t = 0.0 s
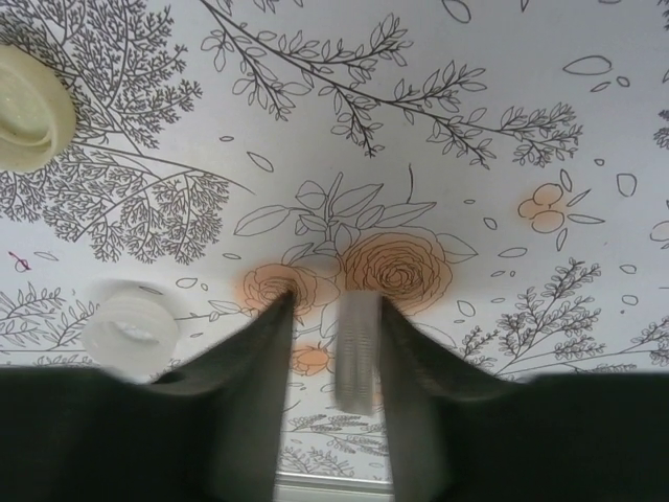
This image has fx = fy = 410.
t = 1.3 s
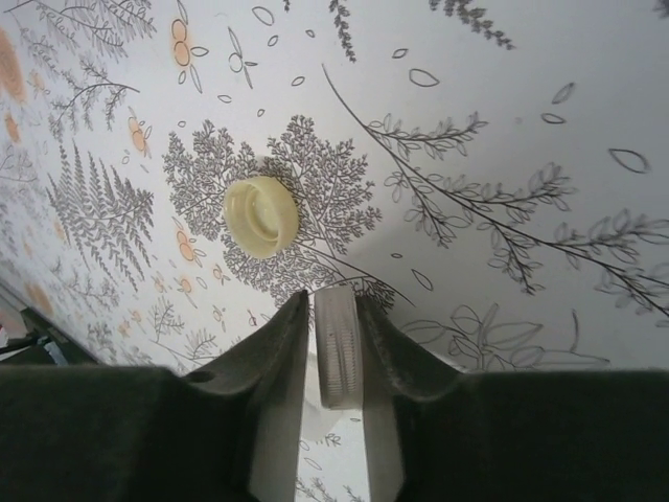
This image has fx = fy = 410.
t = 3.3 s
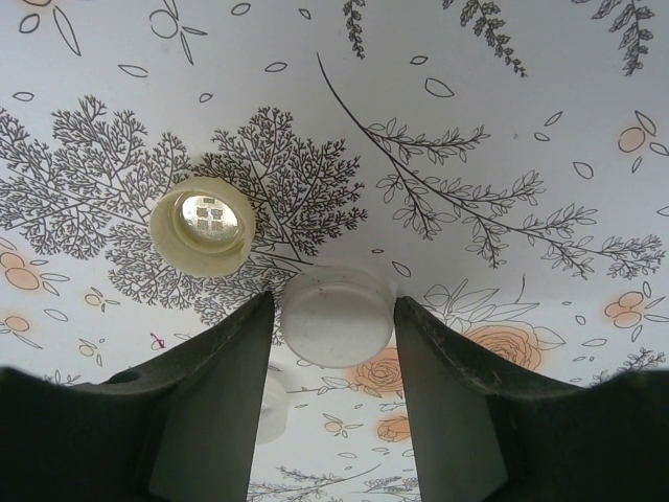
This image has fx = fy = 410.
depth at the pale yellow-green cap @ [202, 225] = 132 millimetres.
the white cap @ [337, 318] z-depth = 141 millimetres.
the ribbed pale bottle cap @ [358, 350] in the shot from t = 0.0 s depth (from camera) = 144 millimetres.
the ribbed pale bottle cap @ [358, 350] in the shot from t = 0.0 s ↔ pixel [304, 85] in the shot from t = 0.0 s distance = 88 millimetres.
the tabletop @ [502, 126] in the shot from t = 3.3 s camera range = 115 millimetres.
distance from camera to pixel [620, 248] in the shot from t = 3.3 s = 136 millimetres.
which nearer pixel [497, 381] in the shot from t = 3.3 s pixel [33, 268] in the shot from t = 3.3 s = Pixel [497, 381] in the shot from t = 3.3 s.
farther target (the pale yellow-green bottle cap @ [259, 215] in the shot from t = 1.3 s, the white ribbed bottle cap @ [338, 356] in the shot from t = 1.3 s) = The pale yellow-green bottle cap.
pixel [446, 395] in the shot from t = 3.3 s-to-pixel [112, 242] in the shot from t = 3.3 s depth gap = 58 millimetres.
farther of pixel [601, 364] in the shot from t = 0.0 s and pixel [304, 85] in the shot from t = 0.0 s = Pixel [601, 364] in the shot from t = 0.0 s.
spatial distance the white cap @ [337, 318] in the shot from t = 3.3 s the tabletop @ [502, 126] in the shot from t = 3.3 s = 79 millimetres.
